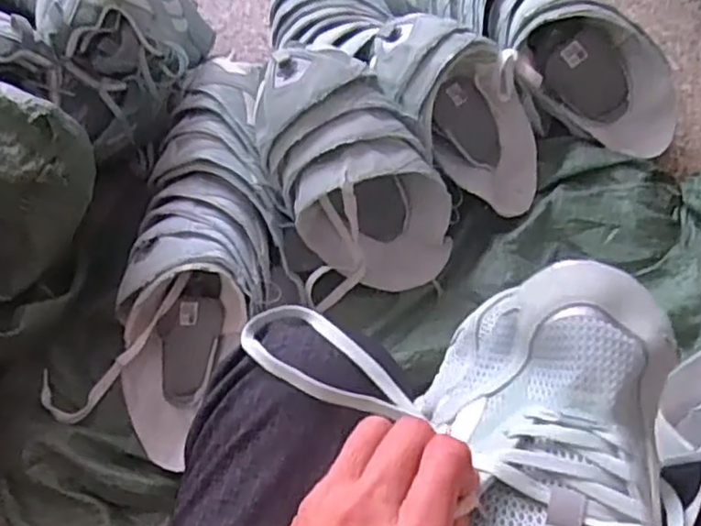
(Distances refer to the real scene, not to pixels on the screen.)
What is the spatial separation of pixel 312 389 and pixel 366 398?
0.028 meters

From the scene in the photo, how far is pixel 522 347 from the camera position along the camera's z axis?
1.275 ft

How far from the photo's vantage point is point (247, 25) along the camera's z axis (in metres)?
1.079

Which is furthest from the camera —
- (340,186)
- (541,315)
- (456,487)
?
(340,186)

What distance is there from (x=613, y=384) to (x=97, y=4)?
25.67 inches

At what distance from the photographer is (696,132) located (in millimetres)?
977

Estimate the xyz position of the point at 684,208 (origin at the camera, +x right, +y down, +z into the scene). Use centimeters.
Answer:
(42.3, -6.9, 88.5)

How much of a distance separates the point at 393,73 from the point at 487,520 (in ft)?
2.015

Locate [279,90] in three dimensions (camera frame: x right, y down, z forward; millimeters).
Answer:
(-75, -185, 746)

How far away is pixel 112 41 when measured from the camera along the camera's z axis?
0.783m

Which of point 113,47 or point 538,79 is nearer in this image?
point 113,47

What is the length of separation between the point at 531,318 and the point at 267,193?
1.597 feet

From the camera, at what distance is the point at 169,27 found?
2.720 feet

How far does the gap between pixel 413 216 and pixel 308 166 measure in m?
0.161

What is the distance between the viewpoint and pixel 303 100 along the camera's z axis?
73.3 centimetres

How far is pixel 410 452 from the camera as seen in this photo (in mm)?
290

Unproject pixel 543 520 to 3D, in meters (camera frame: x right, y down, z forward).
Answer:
(0.086, 0.115, 0.312)

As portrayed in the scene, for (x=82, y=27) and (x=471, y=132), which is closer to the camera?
(x=82, y=27)

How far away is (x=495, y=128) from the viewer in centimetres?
90.8

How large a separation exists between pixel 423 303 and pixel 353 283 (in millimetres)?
90

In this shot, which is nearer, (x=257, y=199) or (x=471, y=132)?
(x=257, y=199)

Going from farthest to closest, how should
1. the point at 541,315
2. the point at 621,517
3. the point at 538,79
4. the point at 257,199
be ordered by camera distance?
the point at 538,79, the point at 257,199, the point at 541,315, the point at 621,517

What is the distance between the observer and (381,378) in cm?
37.3
